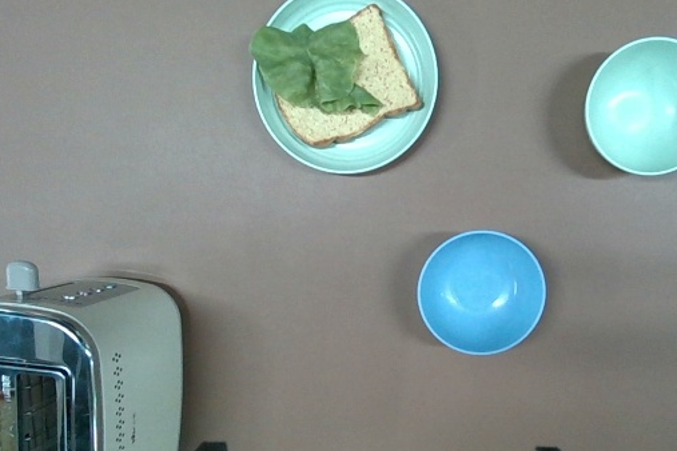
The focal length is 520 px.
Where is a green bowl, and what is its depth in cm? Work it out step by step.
Location: (654, 94)
Endpoints: (652, 38), (652, 174)
Size in the image = 174 − 38 = 136 px
True size ≈ 13.6 cm
Distance from the camera = focal length × true size / size in the image = 520 × 13.6 / 136 = 52.0 cm
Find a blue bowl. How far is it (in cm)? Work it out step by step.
Location: (482, 286)
Endpoints: (418, 292), (545, 292)
Size in the image = 545 − 418 = 127 px
True size ≈ 13.9 cm
Distance from the camera = focal length × true size / size in the image = 520 × 13.9 / 127 = 56.9 cm
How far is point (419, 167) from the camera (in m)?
0.59
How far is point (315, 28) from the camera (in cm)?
56.0
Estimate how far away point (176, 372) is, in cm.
60.1
